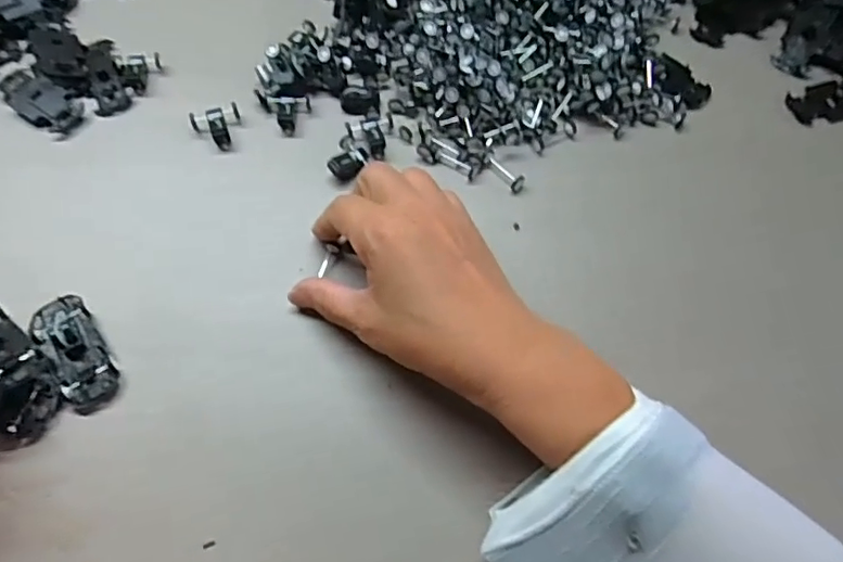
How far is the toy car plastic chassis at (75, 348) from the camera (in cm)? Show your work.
Opposite edges: (49, 302), (105, 407)
Real size ≈ 6.4 cm
Size in the image = √((105 − 49)² + (407 − 302)²) = 119 px
Focal length ≈ 620 px
Depth = focal length × real size ÷ size in the image = 620 × 6.4 ÷ 119 = 33.3 cm
